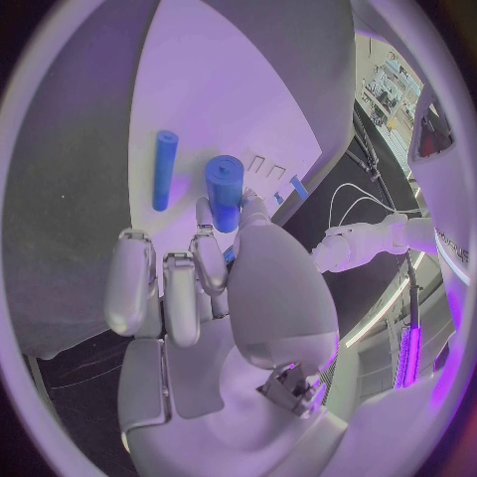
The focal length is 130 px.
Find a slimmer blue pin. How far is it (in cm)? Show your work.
Location: (163, 168)
Edges: (159, 211), (168, 131)
Size in the image = sqrt((168 - 159)^2 + (211 - 131)^2) = 81 px
True size: about 4.9 cm
Distance = focal length * true size / size in the image = 130 * 4.9 / 81 = 7.9 cm
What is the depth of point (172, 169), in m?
0.082
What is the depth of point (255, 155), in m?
0.146
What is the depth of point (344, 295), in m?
0.825
